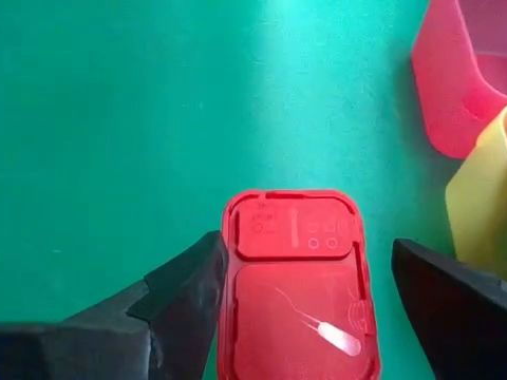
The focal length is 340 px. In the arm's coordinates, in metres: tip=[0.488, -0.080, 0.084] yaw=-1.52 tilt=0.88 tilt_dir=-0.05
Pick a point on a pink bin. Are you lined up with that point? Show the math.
Pink bin: pixel (487, 38)
Spot straight below the gripper: (312, 249)
Error right in the picture ≈ 0.158 m
Error up in the picture ≈ 0.198 m
Picture right, in the arm's axes = (cos(yaw), sin(yaw)) = (cos(-1.52), sin(-1.52)) = (0.051, -0.999)
Picture up, in the arm's axes = (-sin(yaw), cos(yaw)) = (0.999, 0.051)
Move = error right * picture right + error up * picture up = 0.158 * (0.051, -0.999) + 0.198 * (0.999, 0.051) = (0.206, -0.148) m
Goal = tip + move = (0.488, -0.080) + (0.206, -0.148) = (0.694, -0.228) m
Length of the move = sqrt(0.206^2 + (-0.148)^2) = 0.254 m
Lined up (within 0.02 m)? 0.254 >= 0.02, so no
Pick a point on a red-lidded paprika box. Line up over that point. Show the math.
Red-lidded paprika box: pixel (297, 321)
Spot straight below the gripper: (312, 249)
Error right in the picture ≈ -0.005 m
Error up in the picture ≈ -0.022 m
Picture right, in the arm's axes = (cos(yaw), sin(yaw)) = (cos(-1.52), sin(-1.52)) = (0.051, -0.999)
Picture up, in the arm's axes = (-sin(yaw), cos(yaw)) = (0.999, 0.051)
Move = error right * picture right + error up * picture up = -0.005 * (0.051, -0.999) + (-0.022) * (0.999, 0.051) = (-0.022, 0.004) m
Goal = tip + move = (0.488, -0.080) + (-0.022, 0.004) = (0.466, -0.076) m
Length of the move = sqrt((-0.022)^2 + 0.004^2) = 0.022 m
Already lined up (within 0.02 m)? 0.022 >= 0.02, so no
